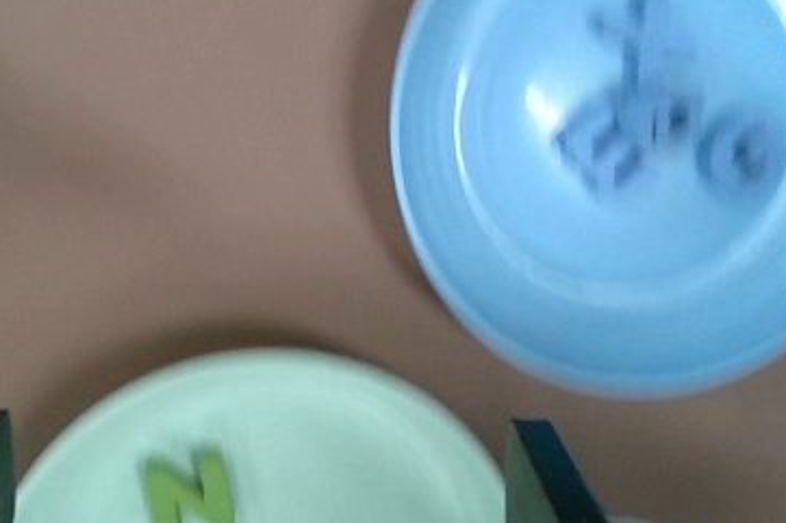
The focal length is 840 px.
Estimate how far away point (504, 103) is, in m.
0.307
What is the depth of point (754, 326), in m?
0.315
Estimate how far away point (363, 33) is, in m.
0.306
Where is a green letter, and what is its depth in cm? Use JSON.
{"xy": [174, 493], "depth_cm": 30.5}
